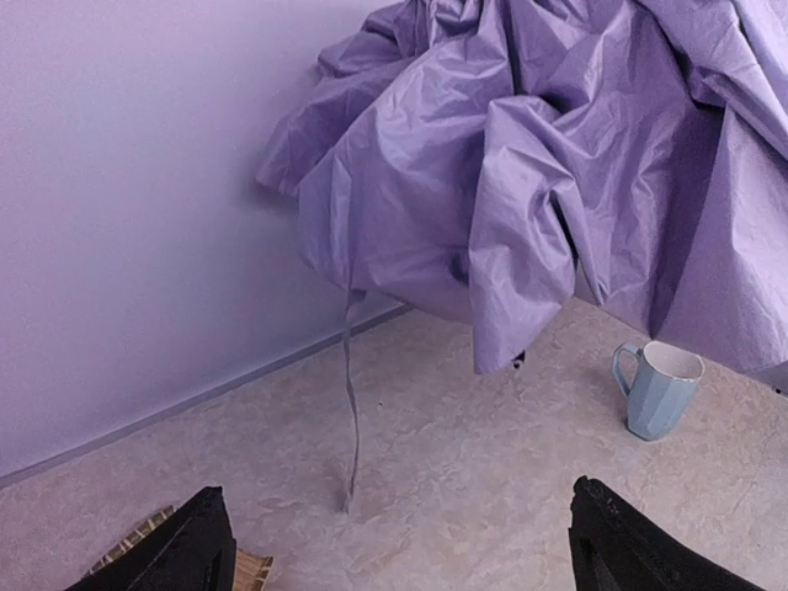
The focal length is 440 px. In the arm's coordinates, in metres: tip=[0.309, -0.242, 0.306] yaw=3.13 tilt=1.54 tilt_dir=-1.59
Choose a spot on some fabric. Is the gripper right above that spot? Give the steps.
Fabric: at (666, 181)
Spot straight below the gripper: below the picture
Gap right in the picture ≈ 0.140 m
Gap up in the picture ≈ 0.136 m
Picture right, in the arm's axes = (cos(yaw), sin(yaw)) = (cos(3.13), sin(3.13)) = (-1.000, 0.012)
Picture up, in the arm's axes = (-sin(yaw), cos(yaw)) = (-0.012, -1.000)
Move = gap right × picture right + gap up × picture up = 0.140 × (-1.000, 0.012) + 0.136 × (-0.012, -1.000) = (-0.142, -0.134) m
Goal = tip + move = (0.309, -0.242) + (-0.142, -0.134) = (0.167, -0.376) m
Distance to move = √((-0.142)² + (-0.134)²) = 0.195 m
Lined up (within 0.02 m)? 0.195 ≥ 0.02, so no
